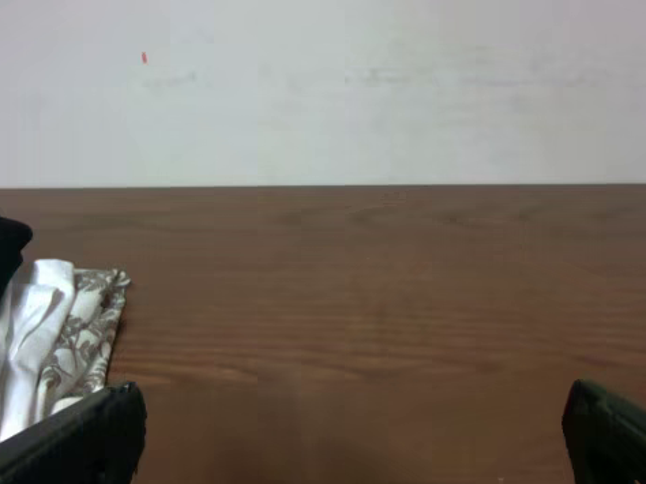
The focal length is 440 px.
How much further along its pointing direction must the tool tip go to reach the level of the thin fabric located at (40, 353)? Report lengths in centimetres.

13.9cm

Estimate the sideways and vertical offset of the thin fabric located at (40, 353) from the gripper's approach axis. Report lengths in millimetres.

187mm left; 103mm down

